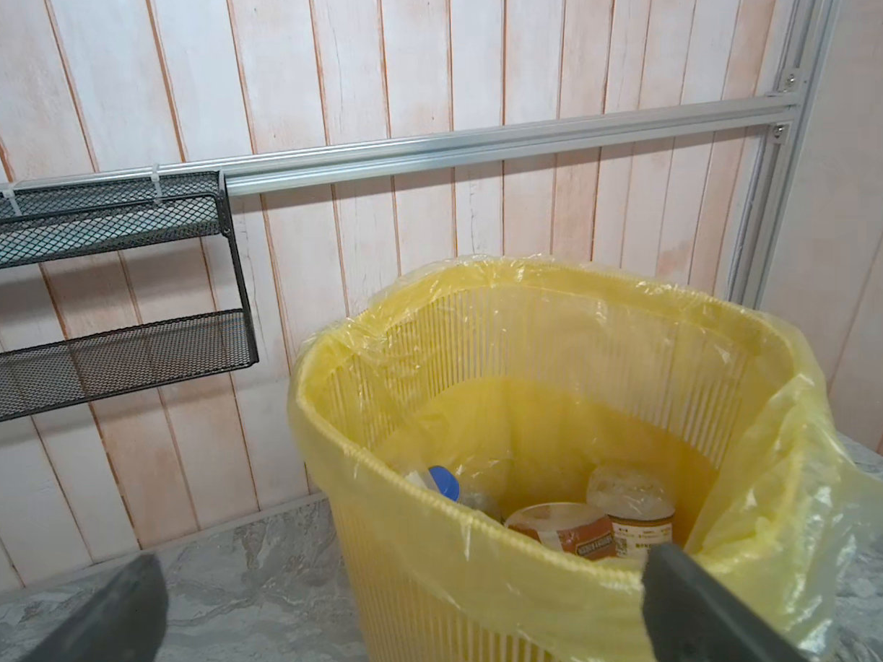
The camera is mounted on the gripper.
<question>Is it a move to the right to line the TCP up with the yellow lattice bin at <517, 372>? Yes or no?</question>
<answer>Yes</answer>
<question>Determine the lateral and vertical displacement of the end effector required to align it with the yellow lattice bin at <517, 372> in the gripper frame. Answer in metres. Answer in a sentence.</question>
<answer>Aligning the claw with the yellow lattice bin at <517, 372> in gripper coordinates takes 0.095 metres right and 0.158 metres down.</answer>
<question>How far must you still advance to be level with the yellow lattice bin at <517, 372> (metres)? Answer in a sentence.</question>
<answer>The gripper's remaining advance to be level with the yellow lattice bin at <517, 372> is 0.283 metres.</answer>
